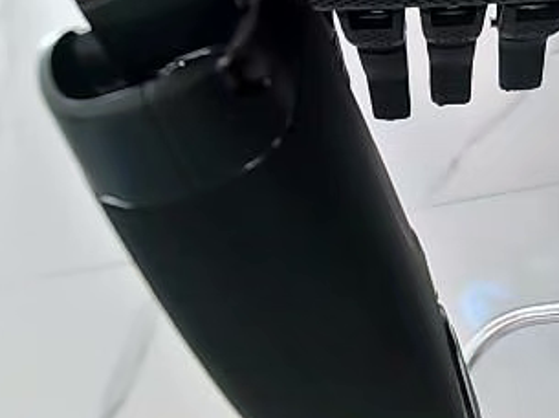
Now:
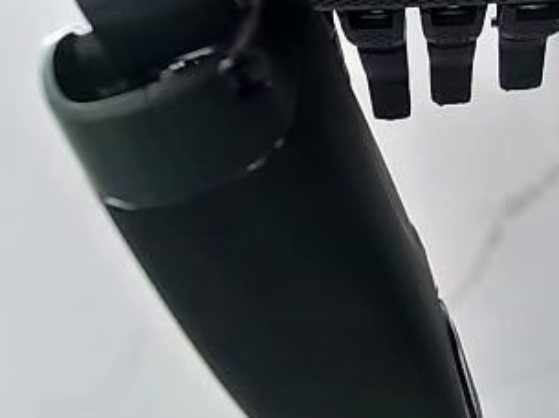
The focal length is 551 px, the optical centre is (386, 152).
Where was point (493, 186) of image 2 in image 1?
hidden
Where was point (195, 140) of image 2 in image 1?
on the gripper
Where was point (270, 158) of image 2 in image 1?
on the gripper
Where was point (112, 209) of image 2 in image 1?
on the gripper
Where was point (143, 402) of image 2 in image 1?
hidden
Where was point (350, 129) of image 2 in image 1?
on the gripper
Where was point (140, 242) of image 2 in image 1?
on the gripper
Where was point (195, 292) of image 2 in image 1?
on the gripper
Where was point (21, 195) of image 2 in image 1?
out of view
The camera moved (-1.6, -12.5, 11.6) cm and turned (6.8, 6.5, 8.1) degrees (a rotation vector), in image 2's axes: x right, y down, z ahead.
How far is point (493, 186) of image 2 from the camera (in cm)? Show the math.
In image 1: hidden, so can't triangulate
Estimated depth ≈ 53.4 cm
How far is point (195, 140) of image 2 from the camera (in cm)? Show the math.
In image 1: it moves with the camera, so can't triangulate
Estimated depth ≈ 5.7 cm
